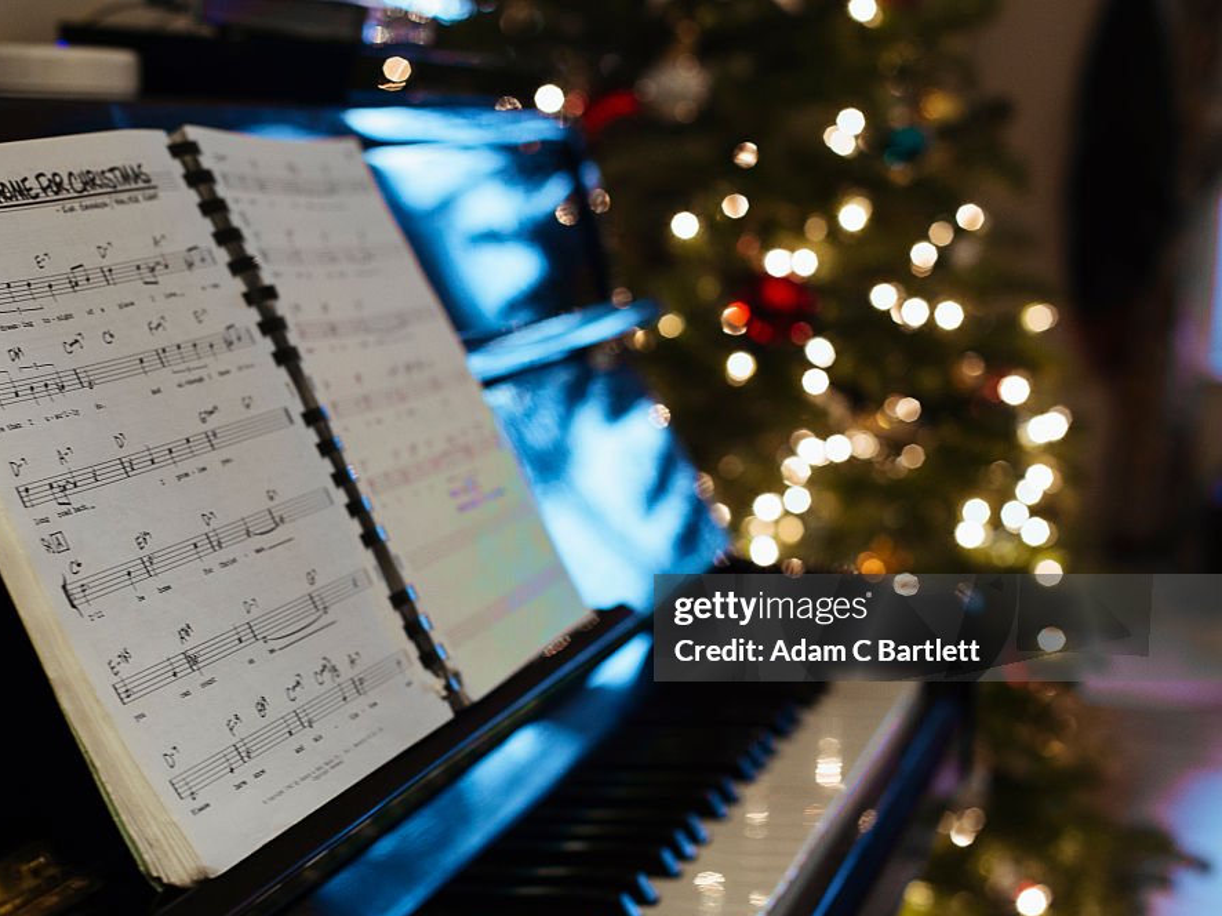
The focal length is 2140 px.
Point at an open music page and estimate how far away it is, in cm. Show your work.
Position in the image: (397, 399)
Opposite edges: (266, 140), (528, 657)
Size in pixels = √((528 − 266)² + (657 − 140)²) = 580 px
Physical size ≈ 25.2 cm
Distance = focal length × physical size / size in pixels = 2140 × 25.2 / 580 = 93.0 cm
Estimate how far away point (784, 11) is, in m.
1.903
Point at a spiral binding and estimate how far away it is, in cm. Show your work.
Position in the image: (317, 420)
Opposite edges: (181, 144), (457, 708)
Size in pixels = √((457 − 181)² + (708 − 144)²) = 628 px
Physical size ≈ 25.7 cm
Distance = focal length × physical size / size in pixels = 2140 × 25.7 / 628 = 87.6 cm
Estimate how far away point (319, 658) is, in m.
0.821
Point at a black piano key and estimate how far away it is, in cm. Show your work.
Position in the image: (539, 902)
Opposite edges: (431, 900), (642, 911)
Size in pixels = √((642 − 431)² + (911 − 900)²) = 211 px
Physical size ≈ 8.9 cm
Distance = focal length × physical size / size in pixels = 2140 × 8.9 / 211 = 90.3 cm
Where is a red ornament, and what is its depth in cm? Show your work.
Position in the image: (778, 309)
Opposite edges: (735, 300), (813, 317)
Size in pixels = √((813 − 735)² + (317 − 300)²) = 80 px
Physical size ≈ 6.7 cm
Distance = focal length × physical size / size in pixels = 2140 × 6.7 / 80 = 179.2 cm
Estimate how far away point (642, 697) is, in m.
1.078
